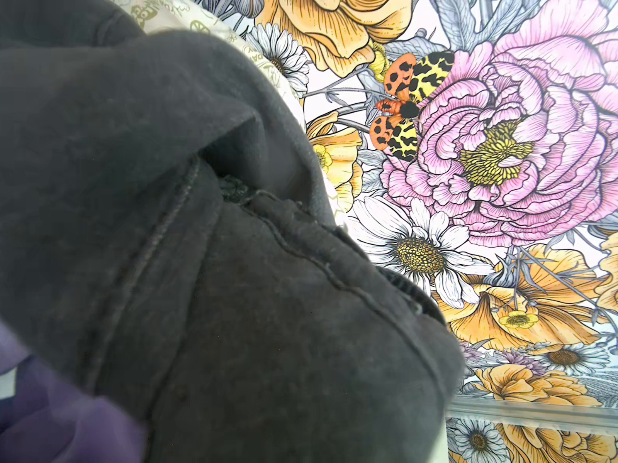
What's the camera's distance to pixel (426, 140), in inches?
Pixel (426, 140) sits about 17.3 in away.

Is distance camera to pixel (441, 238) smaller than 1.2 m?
yes

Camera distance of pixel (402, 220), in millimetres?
540 mm, roughly.

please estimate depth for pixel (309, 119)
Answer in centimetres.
Roughly 47.0 cm.

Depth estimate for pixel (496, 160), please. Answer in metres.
Maybe 0.432 m.

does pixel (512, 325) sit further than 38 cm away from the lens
yes

